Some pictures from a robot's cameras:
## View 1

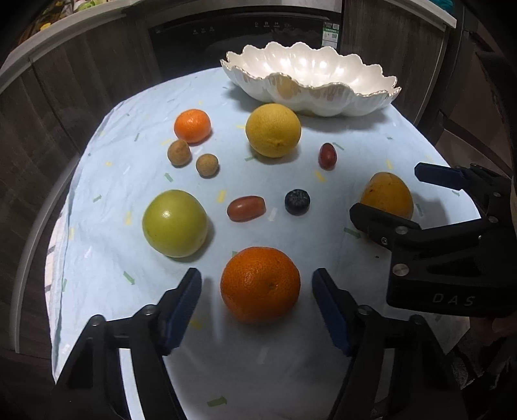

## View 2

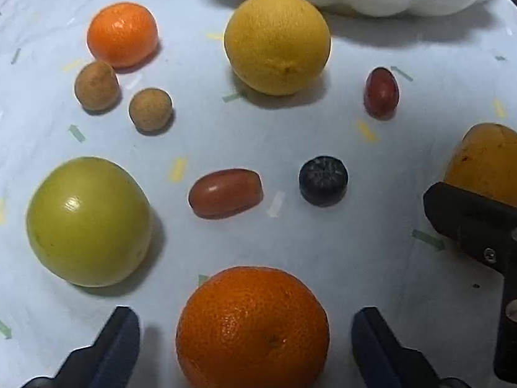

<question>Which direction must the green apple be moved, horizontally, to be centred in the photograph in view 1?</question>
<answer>right</answer>
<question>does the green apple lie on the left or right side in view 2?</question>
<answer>left</answer>
